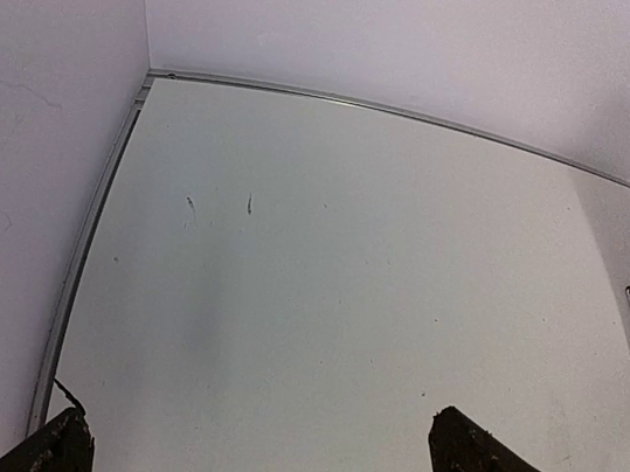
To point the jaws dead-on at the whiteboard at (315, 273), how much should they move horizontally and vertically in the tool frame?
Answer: The gripper should go 49 millimetres right and 121 millimetres down.
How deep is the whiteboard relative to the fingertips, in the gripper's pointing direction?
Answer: 276 millimetres from the fingertips.
